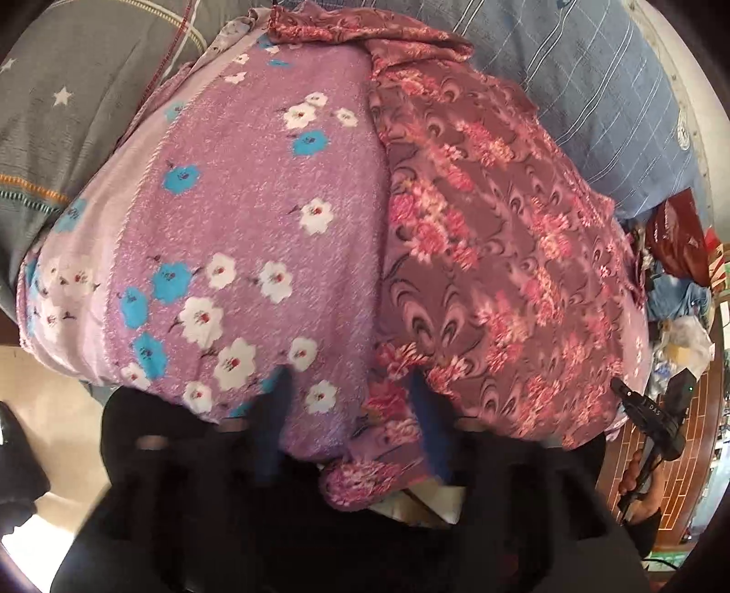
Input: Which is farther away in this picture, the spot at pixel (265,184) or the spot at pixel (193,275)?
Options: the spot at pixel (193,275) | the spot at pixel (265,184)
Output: the spot at pixel (265,184)
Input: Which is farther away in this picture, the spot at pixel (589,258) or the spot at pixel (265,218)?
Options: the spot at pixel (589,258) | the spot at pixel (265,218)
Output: the spot at pixel (589,258)
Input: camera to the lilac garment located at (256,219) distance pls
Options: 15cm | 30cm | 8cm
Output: 15cm
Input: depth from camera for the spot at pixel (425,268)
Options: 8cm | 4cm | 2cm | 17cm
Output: 17cm
